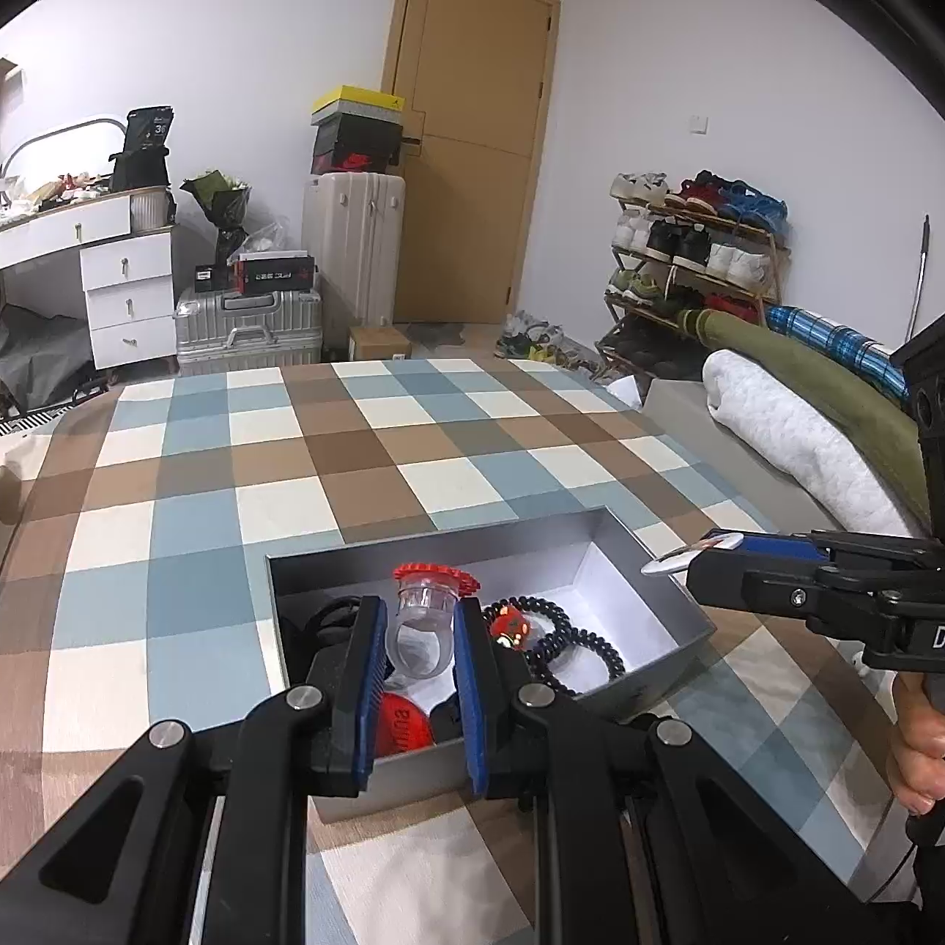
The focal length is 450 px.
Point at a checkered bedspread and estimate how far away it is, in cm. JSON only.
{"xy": [131, 600], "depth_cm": 22.0}
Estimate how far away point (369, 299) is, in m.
1.552
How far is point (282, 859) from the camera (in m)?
0.043
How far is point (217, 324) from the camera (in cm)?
121.0
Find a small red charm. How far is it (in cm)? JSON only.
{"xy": [510, 626], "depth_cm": 21.8}
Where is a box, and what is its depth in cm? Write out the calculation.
Position in the image: (367, 342)
Edges: (348, 344), (410, 342)
Size in the image = sqrt((410 - 348)^2 + (344 - 342)^2) = 62 px
True size: about 20.5 cm
Distance = focal length * true size / size in the image = 450 * 20.5 / 62 = 148.8 cm
